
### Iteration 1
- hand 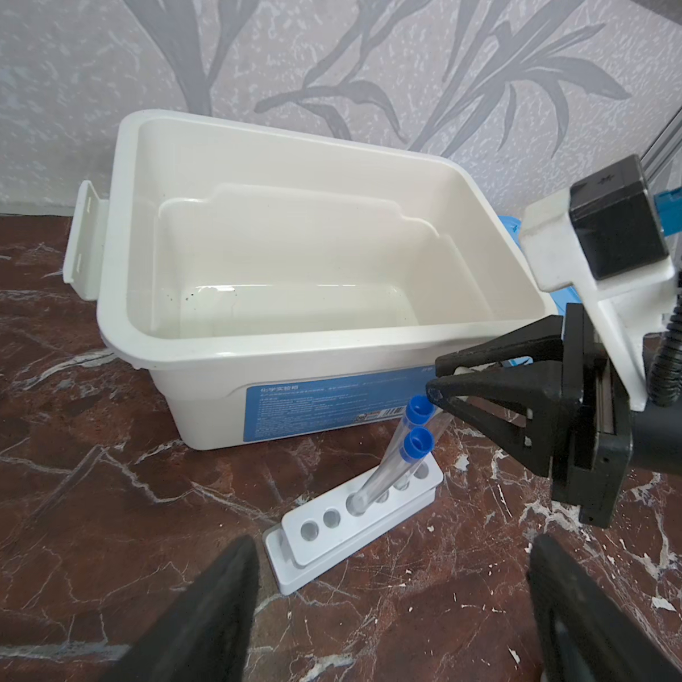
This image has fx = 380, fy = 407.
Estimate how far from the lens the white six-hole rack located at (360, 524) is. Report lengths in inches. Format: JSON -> {"estimate_in": 11.7}

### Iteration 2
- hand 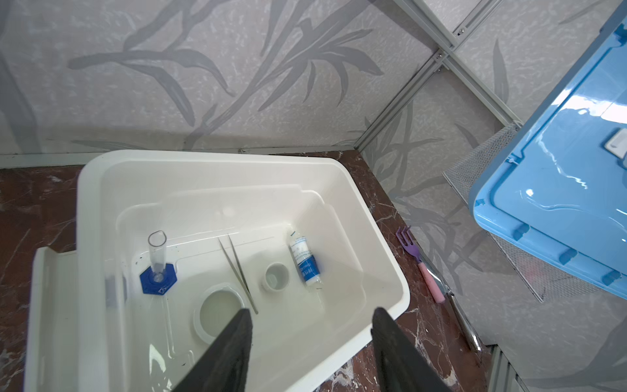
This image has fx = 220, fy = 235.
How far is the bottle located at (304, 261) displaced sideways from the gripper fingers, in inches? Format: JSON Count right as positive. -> {"right_in": -0.4}
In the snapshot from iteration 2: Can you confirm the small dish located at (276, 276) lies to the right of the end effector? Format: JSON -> {"estimate": false}
